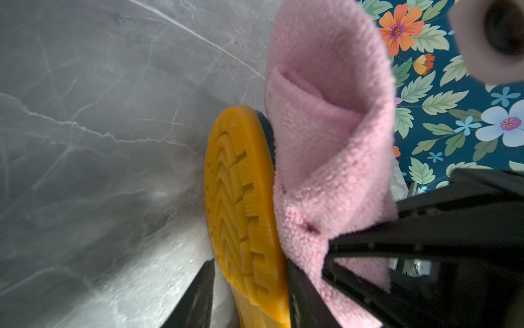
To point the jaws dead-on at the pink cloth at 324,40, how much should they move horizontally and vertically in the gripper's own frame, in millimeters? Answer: right: 25 mm; up: 96 mm
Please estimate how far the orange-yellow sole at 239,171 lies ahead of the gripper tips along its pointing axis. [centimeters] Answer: 2 cm
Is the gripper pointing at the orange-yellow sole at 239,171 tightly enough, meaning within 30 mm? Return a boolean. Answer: false
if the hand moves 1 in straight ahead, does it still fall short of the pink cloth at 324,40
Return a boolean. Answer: false
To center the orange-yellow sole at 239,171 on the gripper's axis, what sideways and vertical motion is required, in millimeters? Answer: left: 8 mm; up: 43 mm
